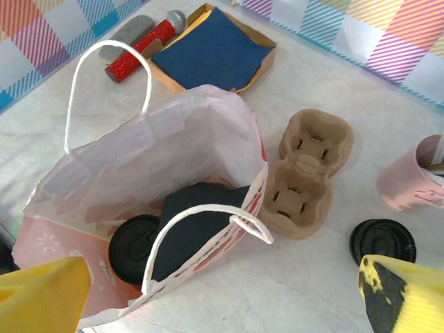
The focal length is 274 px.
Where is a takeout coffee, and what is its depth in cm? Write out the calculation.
Location: (139, 247)
Edges: (121, 278), (140, 215)
Size in the image = √((140 − 121)² + (278 − 215)²) = 66 px
Physical size ≈ 8.1 cm
Distance = focal length × physical size / size in the image = 274 × 8.1 / 66 = 33.6 cm
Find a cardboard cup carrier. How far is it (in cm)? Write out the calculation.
Location: (305, 182)
Edges: (273, 162), (330, 183)
Size in the image = √((330 − 273)² + (183 − 162)²) = 61 px
Physical size ≈ 9.1 cm
Distance = focal length × physical size / size in the image = 274 × 9.1 / 61 = 40.9 cm
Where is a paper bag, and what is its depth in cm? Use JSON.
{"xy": [174, 142], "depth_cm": 32.5}
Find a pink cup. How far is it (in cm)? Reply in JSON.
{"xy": [409, 177], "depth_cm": 40.9}
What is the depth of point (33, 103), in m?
0.600
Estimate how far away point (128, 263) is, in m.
0.339
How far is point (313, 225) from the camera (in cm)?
38.9
